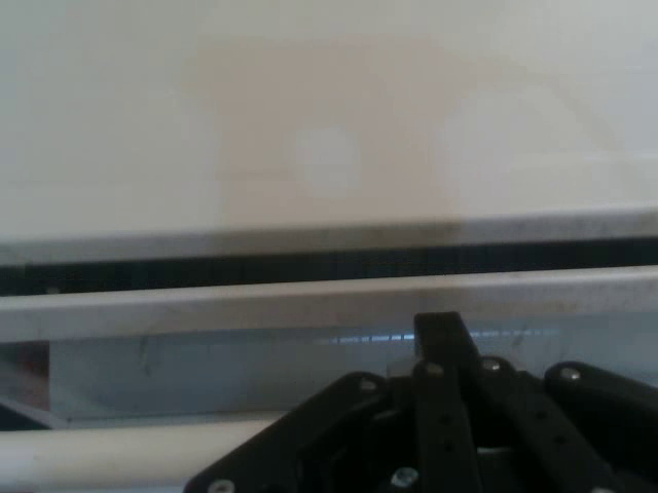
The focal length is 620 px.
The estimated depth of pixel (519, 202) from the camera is 0.191 metres.
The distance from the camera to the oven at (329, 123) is 0.208 metres.
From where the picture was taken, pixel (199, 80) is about 0.218 metres away.
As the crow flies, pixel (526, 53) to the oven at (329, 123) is 0.074 metres.
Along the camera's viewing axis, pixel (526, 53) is 0.219 metres out.
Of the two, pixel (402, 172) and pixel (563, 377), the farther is pixel (402, 172).
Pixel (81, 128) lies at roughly 0.210 metres from the camera.
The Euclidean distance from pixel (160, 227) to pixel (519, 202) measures 0.110 metres.
